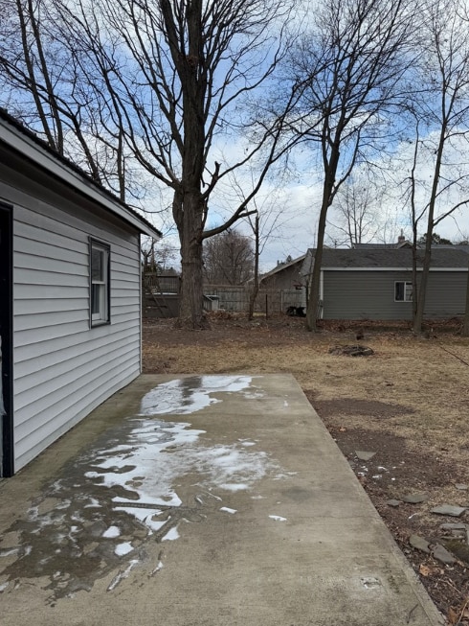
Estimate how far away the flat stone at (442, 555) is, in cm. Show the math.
Endpoints: (432, 546), (453, 564)
Real size: about 15.6 cm
Apparent size = sqrt((453 - 432)^2 + (564 - 546)^2) = 28 px
Focal length: about 510 px
Depth = focal length * real size / apparent size = 510 * 15.6 / 28 = 284.1 cm
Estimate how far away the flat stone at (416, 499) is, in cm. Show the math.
Endpoints: (403, 498), (426, 499)
Real size: about 17.2 cm
Apparent size = sqrt((426 - 403)^2 + (499 - 498)^2) = 23 px
Depth = focal length * real size / apparent size = 510 * 17.2 / 23 = 381.4 cm
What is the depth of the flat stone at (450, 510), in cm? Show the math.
Endpoints: (431, 508), (464, 513)
Real size: about 23.6 cm
Apparent size = sqrt((464 - 431)^2 + (513 - 508)^2) = 33 px
Depth = focal length * real size / apparent size = 510 * 23.6 / 33 = 364.7 cm
